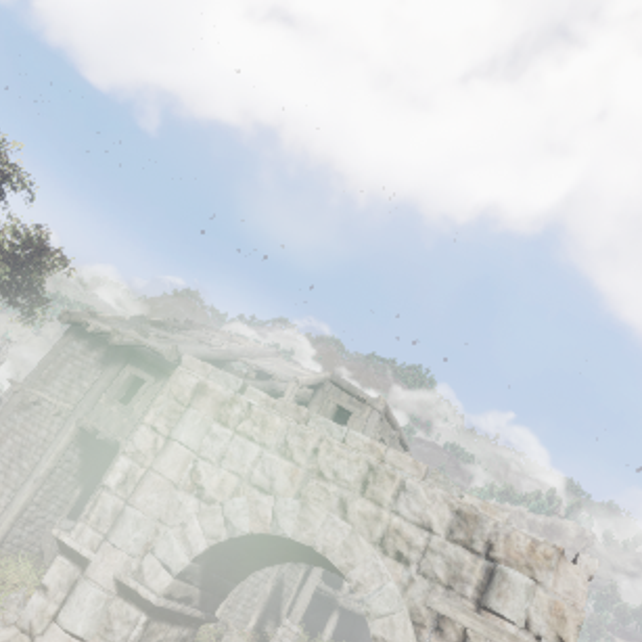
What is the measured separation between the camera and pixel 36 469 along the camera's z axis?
65.5 feet

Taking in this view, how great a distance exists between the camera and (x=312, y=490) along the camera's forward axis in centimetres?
1111

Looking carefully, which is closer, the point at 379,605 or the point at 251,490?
the point at 379,605

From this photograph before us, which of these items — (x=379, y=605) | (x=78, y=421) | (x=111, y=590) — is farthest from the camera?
(x=78, y=421)

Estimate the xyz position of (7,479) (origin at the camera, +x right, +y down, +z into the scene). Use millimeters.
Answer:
(-9636, 4842, 20135)

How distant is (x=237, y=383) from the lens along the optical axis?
12.3 m

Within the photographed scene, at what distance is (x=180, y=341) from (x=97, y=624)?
13.4m

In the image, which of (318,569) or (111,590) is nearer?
(111,590)

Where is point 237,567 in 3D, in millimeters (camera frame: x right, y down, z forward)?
(-1581, 4483, 12476)

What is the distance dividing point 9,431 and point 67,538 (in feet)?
38.1

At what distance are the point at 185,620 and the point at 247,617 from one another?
40.5 ft

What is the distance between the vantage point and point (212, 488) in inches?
448

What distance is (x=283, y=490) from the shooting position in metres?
11.2

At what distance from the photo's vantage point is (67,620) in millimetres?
10464

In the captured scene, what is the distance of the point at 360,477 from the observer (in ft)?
36.3

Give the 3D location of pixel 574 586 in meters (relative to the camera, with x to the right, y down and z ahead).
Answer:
(3.59, 3.80, 10.25)

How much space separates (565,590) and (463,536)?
59.7 inches

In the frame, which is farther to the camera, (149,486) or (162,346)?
(162,346)

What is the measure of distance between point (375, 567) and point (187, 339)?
15.2 meters

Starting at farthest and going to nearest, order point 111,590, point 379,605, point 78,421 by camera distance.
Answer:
point 78,421
point 111,590
point 379,605

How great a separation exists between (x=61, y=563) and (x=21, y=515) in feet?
31.9

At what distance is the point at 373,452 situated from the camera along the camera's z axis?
1127 centimetres

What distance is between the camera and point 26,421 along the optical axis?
69.6ft
